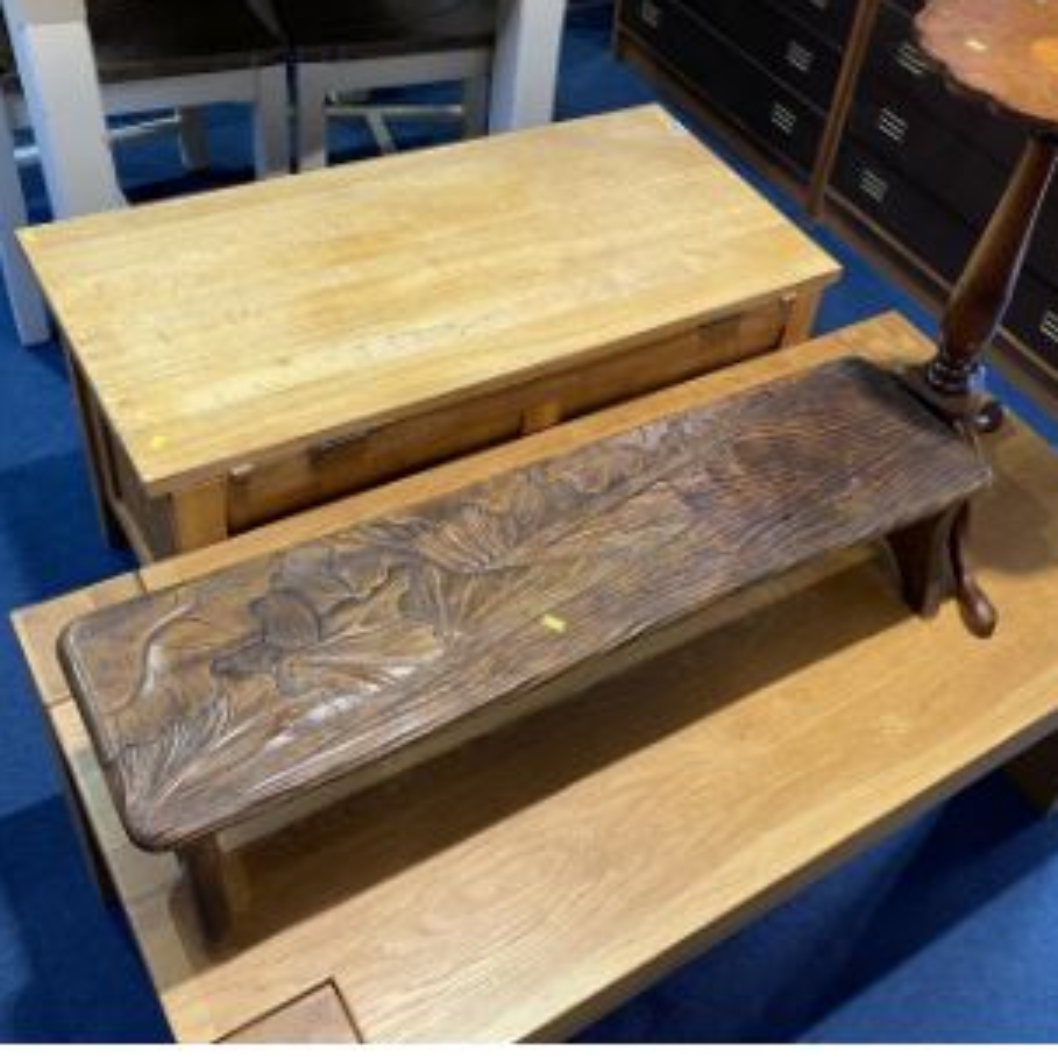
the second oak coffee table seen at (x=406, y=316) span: 0.84 m
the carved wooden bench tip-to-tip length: 0.86 m
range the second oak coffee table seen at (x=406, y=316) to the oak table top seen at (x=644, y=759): 0.57 m
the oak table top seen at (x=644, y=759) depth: 1.82 m
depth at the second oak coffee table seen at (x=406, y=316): 2.03 m
